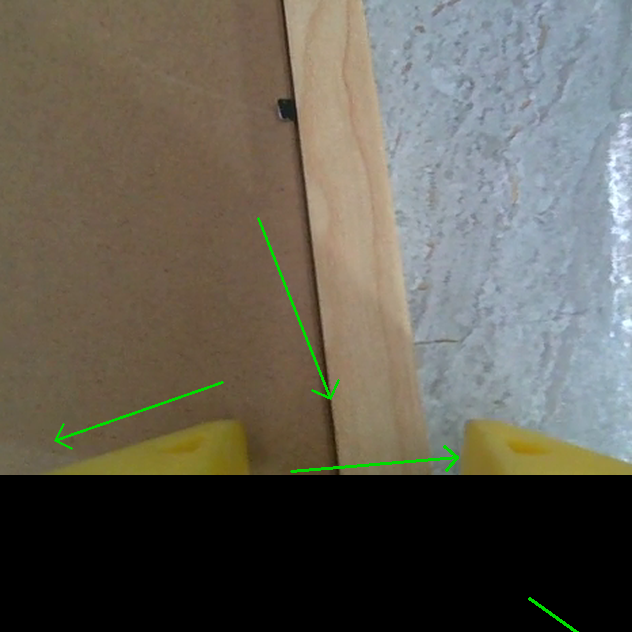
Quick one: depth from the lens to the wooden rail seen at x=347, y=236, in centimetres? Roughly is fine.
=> 10
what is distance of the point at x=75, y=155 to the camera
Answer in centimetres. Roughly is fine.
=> 12
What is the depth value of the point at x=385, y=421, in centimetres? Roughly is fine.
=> 10
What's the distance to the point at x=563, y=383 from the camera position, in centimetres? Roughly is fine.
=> 10
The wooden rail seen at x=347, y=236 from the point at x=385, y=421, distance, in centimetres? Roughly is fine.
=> 3
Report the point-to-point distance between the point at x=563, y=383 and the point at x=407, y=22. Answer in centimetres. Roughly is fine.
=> 8
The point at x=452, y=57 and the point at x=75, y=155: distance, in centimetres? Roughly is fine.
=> 8
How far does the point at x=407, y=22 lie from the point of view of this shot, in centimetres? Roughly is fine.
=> 12
